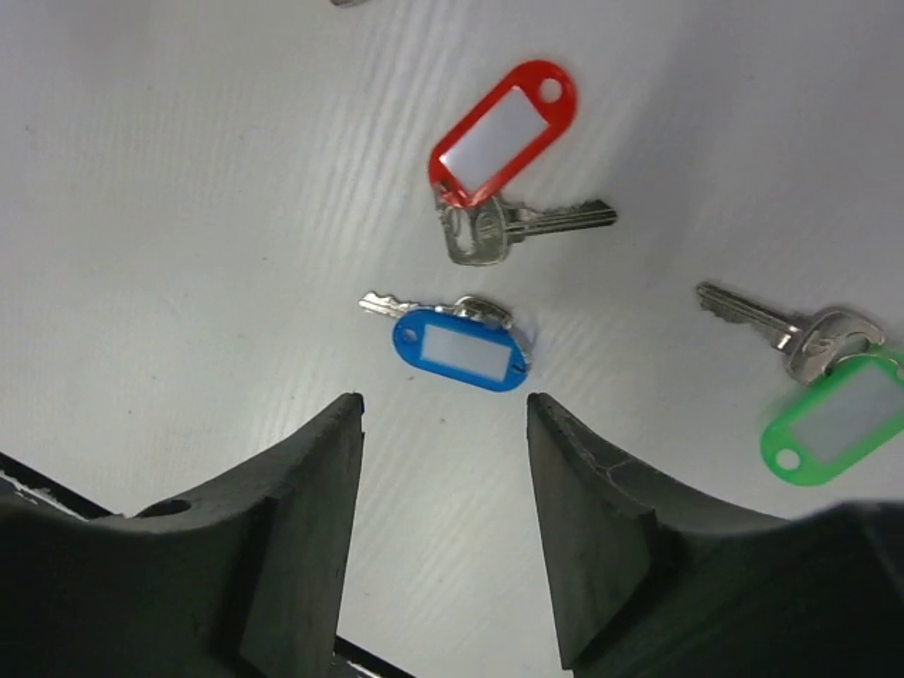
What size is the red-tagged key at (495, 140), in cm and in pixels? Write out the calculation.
Real span ~ 4.8 cm
Endpoints: (440, 195), (566, 73)
Span in pixels = sqrt((566 - 440)**2 + (195 - 73)**2) = 175 px
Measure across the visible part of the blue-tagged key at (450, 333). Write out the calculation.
Real span ~ 6.2 cm
Endpoints: (360, 306), (528, 357)
Span in pixels = sqrt((528 - 360)**2 + (357 - 306)**2) = 176 px
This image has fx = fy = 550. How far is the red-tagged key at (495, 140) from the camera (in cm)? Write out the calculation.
Depth = focal length * real span / span in pixels = 550 * 4.8 / 175 = 15.1 cm
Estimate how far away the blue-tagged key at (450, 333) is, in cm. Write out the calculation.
Depth = focal length * real span / span in pixels = 550 * 6.2 / 176 = 19.4 cm
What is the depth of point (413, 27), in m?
0.152
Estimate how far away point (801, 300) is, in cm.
15.7
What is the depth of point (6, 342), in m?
0.255
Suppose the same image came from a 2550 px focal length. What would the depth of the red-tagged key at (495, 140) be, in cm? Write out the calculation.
Depth = focal length * real span / span in pixels = 2550 * 4.8 / 175 = 69.9 cm
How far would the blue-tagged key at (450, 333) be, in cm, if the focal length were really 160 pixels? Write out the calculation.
Depth = focal length * real span / span in pixels = 160 * 6.2 / 176 = 5.6 cm
